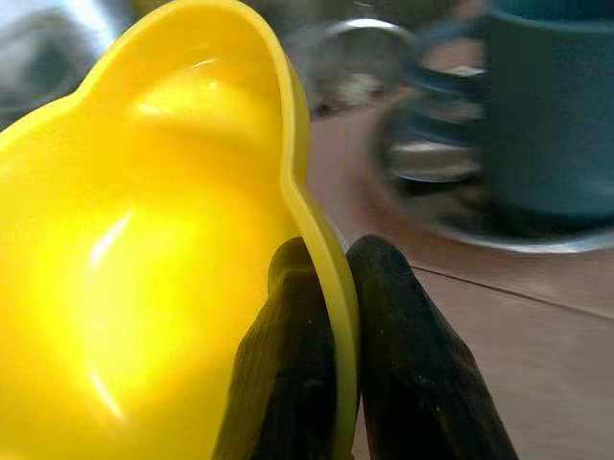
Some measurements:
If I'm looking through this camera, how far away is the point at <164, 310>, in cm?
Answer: approximately 13.9 cm
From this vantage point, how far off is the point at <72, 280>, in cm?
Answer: approximately 14.0 cm
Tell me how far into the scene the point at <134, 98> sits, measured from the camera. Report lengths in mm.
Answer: approximately 117 mm
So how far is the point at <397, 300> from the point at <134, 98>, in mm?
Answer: approximately 101 mm
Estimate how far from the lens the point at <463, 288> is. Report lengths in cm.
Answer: approximately 17.0 cm
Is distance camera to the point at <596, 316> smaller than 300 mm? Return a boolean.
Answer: true
